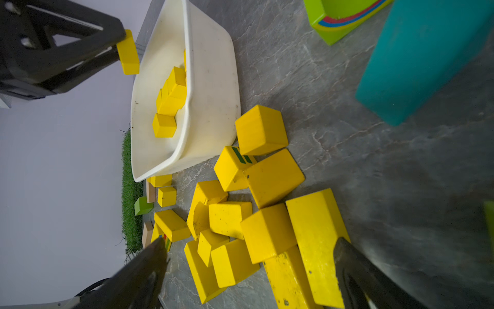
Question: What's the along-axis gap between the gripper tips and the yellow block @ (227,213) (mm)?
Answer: 71 mm

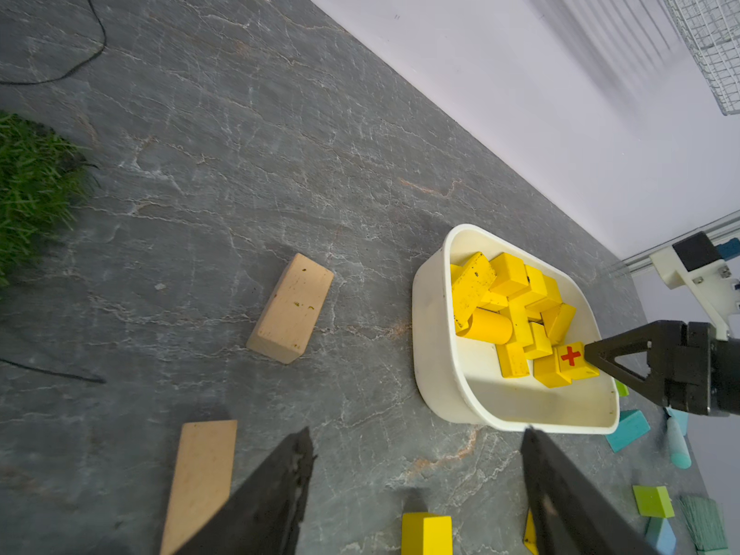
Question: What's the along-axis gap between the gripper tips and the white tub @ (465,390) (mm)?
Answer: 90 mm

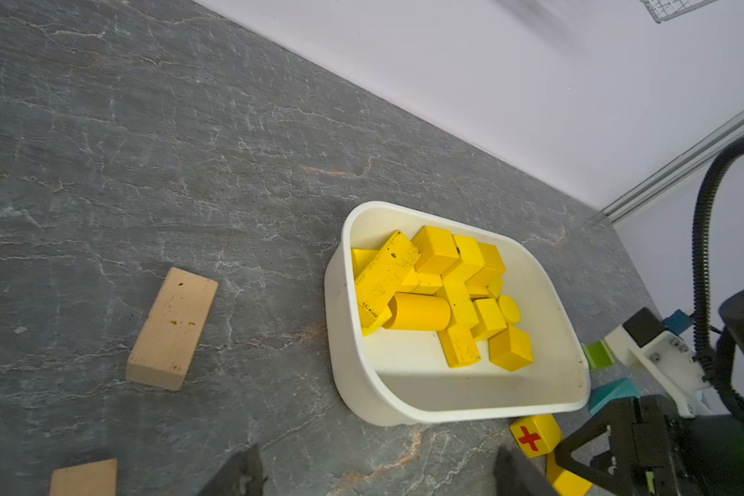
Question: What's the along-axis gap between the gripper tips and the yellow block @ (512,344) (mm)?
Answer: 220 mm

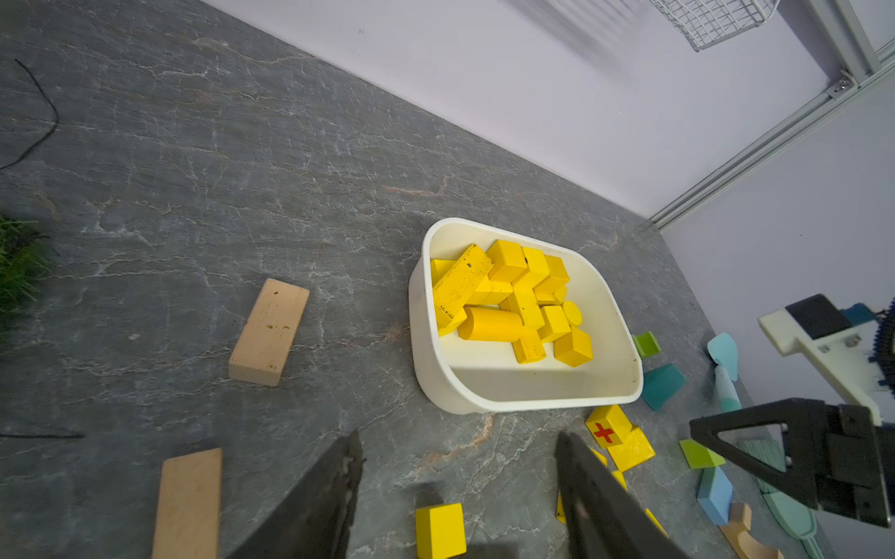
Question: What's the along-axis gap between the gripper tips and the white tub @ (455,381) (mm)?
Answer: 95 mm

